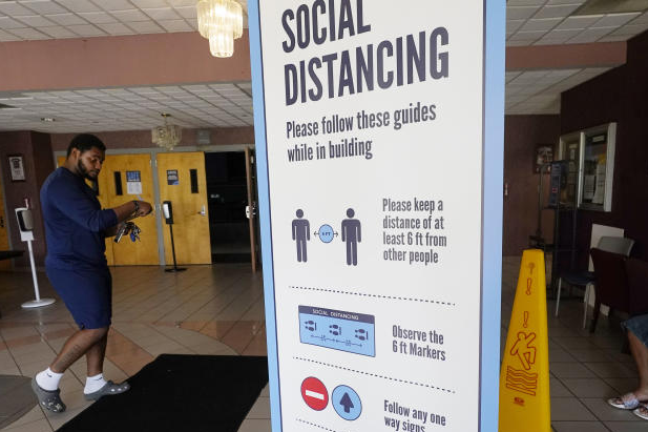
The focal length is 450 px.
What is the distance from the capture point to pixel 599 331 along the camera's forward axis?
4.21m

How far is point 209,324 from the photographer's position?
4910mm

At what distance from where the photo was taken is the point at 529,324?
2328 millimetres

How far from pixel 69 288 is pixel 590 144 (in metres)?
5.46

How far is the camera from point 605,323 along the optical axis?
4485 mm

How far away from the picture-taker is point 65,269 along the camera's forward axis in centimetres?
284

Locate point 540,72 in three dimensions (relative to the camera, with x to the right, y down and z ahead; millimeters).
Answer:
(2369, -1550, 5099)

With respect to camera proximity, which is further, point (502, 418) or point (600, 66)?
point (600, 66)

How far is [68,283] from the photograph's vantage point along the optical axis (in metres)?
2.86

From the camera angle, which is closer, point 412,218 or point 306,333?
point 412,218

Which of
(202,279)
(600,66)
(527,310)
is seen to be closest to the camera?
(527,310)

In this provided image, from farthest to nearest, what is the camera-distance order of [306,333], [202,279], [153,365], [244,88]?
1. [202,279]
2. [244,88]
3. [153,365]
4. [306,333]

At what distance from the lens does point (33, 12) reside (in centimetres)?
404

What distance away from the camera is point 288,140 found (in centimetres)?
147

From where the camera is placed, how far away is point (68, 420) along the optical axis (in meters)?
2.81

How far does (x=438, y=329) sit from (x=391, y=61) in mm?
720

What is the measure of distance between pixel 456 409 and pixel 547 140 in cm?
831

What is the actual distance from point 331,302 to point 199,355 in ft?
9.50

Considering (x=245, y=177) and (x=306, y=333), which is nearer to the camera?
(x=306, y=333)

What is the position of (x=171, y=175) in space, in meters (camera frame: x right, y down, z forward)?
(-2.99, -0.77, 9.16)

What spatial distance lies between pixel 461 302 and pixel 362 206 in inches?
15.1

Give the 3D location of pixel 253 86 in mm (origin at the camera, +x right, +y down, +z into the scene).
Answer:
(-226, -411, 1529)

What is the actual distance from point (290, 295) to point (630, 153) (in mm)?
4422
